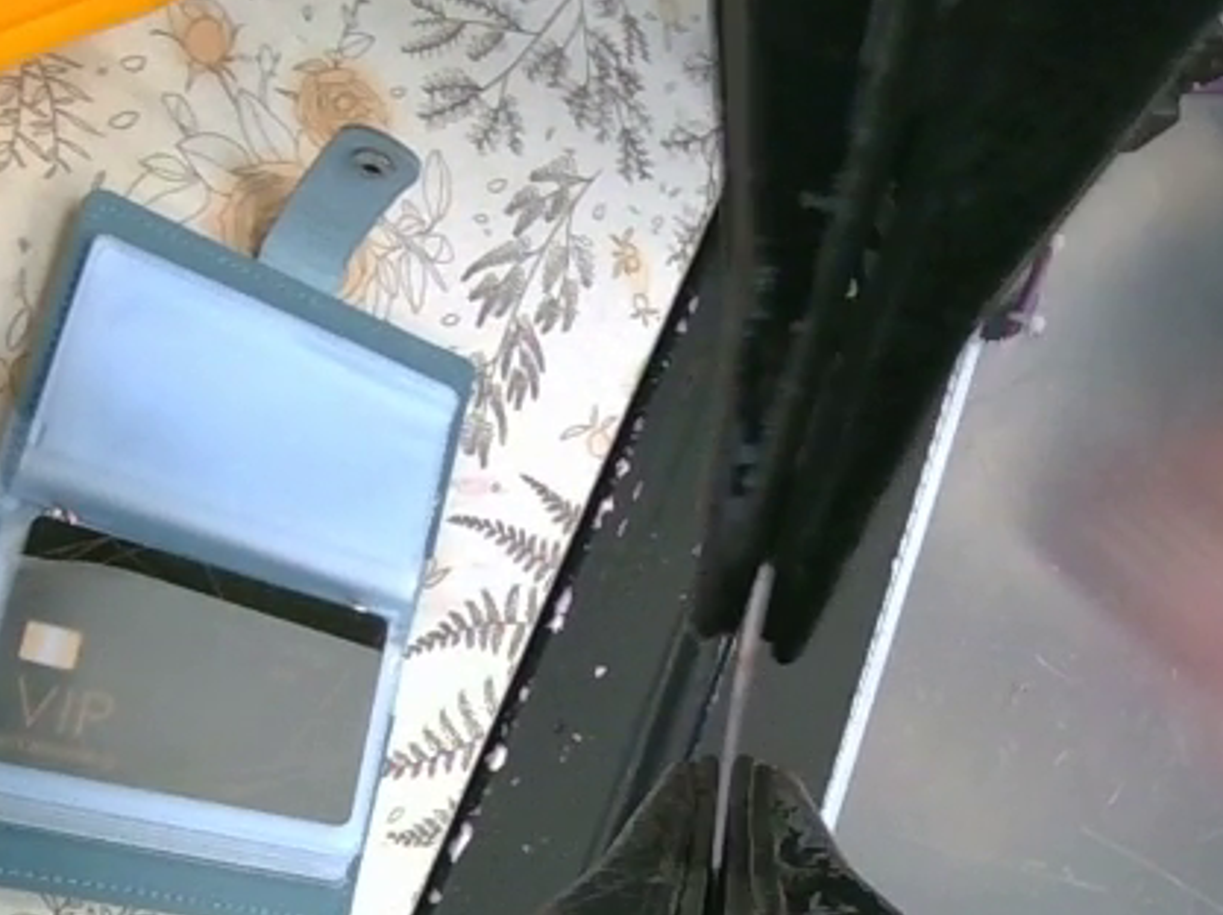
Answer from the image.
If the arm's fingers were set just wide enough for the black vip card at (x=186, y=681), would they be too wide for the teal card holder at (x=236, y=417)? no
Which half of the photo should I crop off to keep the black vip card at (x=186, y=681), left or right? right
